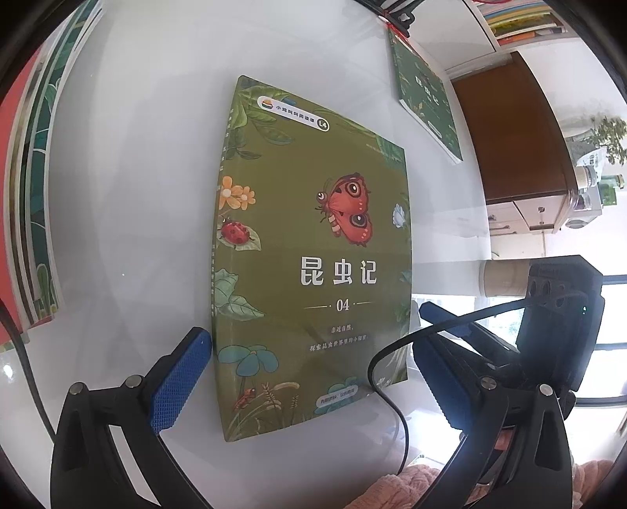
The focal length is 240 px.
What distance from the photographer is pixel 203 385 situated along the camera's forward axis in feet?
0.383

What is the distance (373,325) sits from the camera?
0.187 meters

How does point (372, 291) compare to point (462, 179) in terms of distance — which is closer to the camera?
point (372, 291)

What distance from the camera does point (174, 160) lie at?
0.358 ft

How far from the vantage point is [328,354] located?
161 mm

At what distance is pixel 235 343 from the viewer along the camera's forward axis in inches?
4.83

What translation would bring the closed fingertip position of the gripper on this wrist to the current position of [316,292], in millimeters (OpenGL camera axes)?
(4, 15, -24)

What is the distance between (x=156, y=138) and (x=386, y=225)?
7.21 inches

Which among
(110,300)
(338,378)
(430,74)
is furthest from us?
(430,74)

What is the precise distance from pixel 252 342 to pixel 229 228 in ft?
0.211

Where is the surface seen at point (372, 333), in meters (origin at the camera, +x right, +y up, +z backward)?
(0.051, -0.059, -0.187)

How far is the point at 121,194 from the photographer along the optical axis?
9.3 cm

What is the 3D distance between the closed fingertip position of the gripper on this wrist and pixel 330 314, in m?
0.034

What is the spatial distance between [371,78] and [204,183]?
0.236m

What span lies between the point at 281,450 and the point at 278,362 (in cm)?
8.5

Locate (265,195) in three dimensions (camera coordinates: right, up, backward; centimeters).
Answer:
(-2.6, 3.9, -13.5)

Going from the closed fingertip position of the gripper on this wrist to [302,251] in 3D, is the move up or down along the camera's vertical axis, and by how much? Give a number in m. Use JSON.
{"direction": "up", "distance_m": 0.041}

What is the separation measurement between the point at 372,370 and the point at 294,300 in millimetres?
105

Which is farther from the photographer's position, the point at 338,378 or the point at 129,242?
the point at 338,378

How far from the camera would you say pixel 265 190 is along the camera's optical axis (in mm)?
134

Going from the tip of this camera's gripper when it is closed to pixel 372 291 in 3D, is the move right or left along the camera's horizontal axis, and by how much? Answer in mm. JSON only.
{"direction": "right", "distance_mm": 50}

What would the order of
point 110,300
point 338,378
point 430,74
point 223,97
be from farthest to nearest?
point 430,74
point 338,378
point 223,97
point 110,300

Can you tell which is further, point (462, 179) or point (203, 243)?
point (462, 179)

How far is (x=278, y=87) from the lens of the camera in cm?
14.7

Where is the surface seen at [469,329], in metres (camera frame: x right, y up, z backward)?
(0.121, -0.051, -0.150)

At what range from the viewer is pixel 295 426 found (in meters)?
0.153

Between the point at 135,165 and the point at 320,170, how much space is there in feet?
0.389
